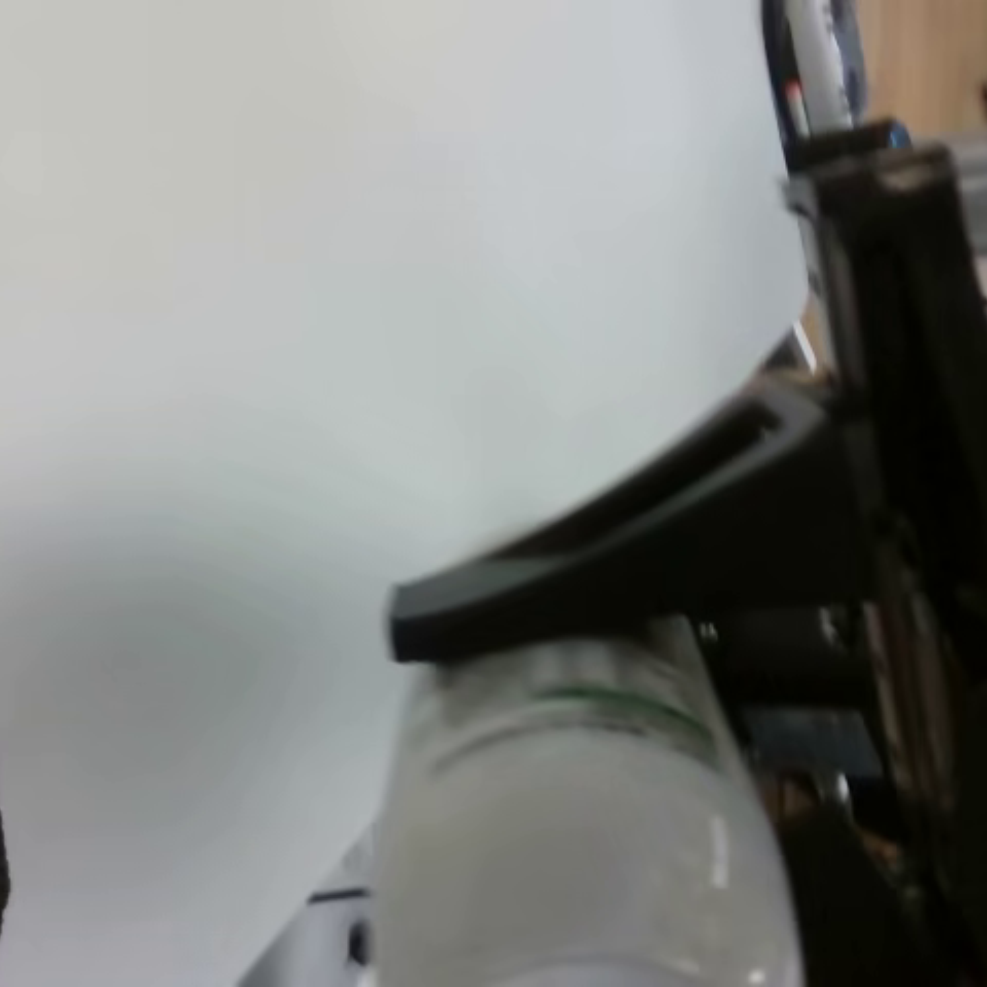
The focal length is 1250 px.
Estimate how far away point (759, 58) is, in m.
0.767
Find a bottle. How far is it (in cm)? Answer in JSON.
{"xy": [574, 837], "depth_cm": 14.5}
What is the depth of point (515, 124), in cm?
56.3
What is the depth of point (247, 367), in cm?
43.8
